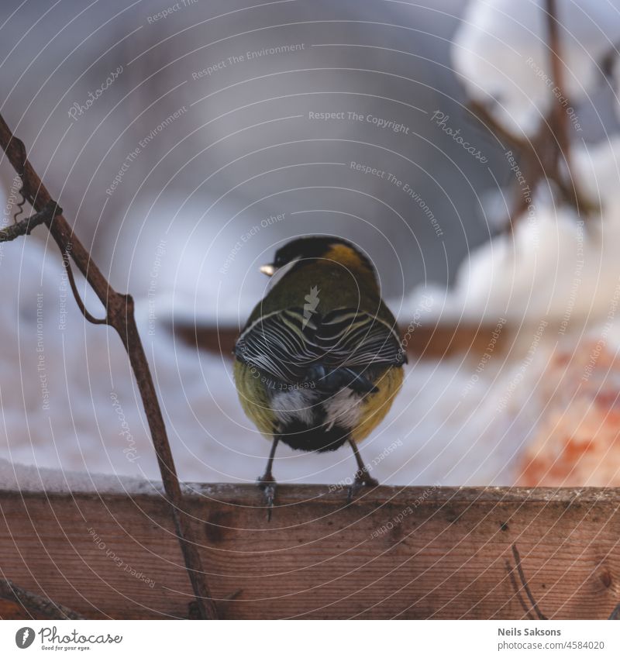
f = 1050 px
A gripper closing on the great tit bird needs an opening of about 6.2 cm.
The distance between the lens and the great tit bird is 36.4 cm.
